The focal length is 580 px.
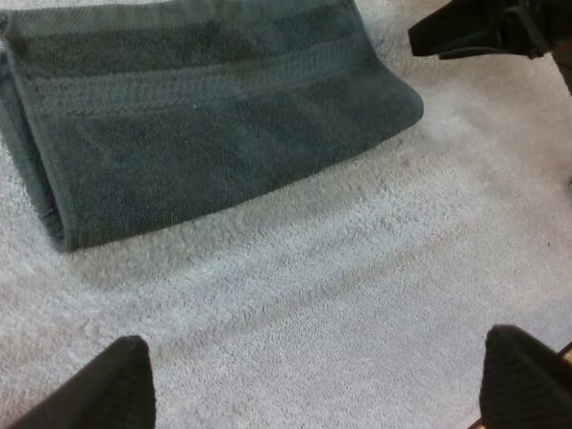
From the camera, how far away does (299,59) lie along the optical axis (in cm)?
43.9

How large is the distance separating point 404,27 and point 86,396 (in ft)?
1.623

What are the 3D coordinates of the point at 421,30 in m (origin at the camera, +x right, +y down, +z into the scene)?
(0.101, -0.138, 0.440)

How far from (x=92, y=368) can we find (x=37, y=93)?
0.957 feet

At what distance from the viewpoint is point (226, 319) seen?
34.9 cm

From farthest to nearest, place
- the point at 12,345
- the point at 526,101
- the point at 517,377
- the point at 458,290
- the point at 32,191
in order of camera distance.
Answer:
the point at 526,101 → the point at 458,290 → the point at 32,191 → the point at 12,345 → the point at 517,377

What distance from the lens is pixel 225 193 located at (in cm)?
37.4

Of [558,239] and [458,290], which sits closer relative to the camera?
[458,290]

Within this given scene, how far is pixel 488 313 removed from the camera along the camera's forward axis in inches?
17.94

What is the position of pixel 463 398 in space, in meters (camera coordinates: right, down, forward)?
(0.127, 0.132, 0.418)

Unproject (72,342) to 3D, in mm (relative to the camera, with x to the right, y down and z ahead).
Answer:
(-110, 66, 305)

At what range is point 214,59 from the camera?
0.402 m

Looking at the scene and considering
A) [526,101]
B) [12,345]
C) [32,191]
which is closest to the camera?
[12,345]

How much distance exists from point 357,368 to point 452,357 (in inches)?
3.35

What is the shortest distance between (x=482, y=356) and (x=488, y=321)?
30mm

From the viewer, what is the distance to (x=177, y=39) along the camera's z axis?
0.394 m

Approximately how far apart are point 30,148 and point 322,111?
0.201m

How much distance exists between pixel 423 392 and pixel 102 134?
0.270 metres

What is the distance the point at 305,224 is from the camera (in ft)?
1.306

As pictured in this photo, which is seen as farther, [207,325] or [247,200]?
[247,200]

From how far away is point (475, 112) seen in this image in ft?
1.724

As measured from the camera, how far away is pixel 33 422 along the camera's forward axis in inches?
2.75

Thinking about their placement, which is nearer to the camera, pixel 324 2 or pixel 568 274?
pixel 324 2
